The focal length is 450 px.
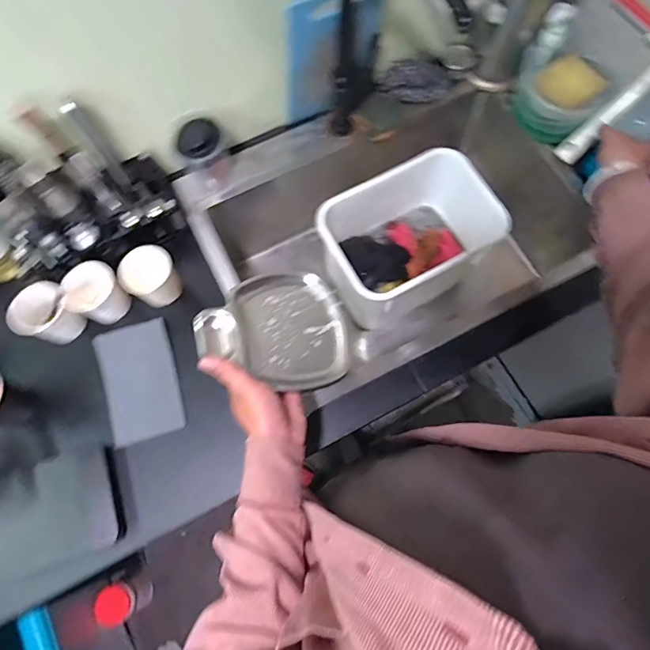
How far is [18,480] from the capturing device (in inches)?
23.39

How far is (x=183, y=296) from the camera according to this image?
2.369 ft

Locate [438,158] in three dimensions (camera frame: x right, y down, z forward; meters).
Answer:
(0.194, -0.285, 0.774)

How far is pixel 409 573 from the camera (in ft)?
0.772

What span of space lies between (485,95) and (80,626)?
162.3cm

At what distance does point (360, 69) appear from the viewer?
711mm

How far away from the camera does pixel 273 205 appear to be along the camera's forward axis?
89.9 centimetres

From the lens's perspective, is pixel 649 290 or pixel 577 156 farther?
pixel 577 156

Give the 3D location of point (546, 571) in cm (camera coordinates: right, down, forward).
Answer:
(10.2, 11.4, 20.8)

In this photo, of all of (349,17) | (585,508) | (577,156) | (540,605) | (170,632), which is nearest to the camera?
(540,605)

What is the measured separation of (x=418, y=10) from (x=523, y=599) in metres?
0.819

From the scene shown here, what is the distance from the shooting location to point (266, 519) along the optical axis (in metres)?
0.429

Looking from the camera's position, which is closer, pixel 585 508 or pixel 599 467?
pixel 585 508

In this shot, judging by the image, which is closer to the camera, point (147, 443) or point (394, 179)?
point (147, 443)

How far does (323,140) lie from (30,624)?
45.28 inches

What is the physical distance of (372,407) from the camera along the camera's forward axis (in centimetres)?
64.7

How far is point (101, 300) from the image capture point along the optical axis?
2.059 ft

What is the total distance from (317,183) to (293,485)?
0.653 m

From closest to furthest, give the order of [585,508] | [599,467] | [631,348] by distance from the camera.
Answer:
[585,508], [599,467], [631,348]

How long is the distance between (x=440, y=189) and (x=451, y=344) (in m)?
0.321

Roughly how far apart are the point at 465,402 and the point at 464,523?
116.4 centimetres

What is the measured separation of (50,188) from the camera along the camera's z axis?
1.963 ft

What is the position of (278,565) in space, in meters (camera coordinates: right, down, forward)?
(-0.042, 0.218, 0.409)
